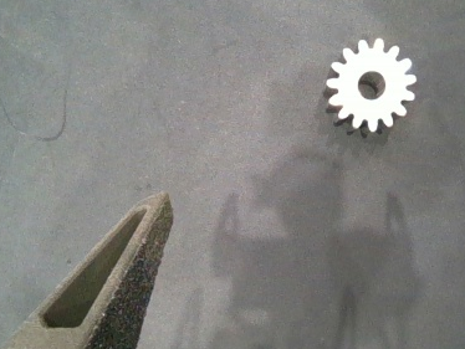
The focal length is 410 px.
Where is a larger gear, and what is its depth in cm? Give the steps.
Pixel: (374, 62)
Endpoints: (343, 55), (398, 114)
Apparent span = √((398 - 343)² + (114 - 55)²) = 81 px
Actual span ≈ 4.5 cm
Distance = focal length · actual span / apparent span = 410 · 4.5 / 81 = 22.8 cm
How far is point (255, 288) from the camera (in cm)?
27.4
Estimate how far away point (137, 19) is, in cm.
25.1
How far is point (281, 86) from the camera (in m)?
0.255
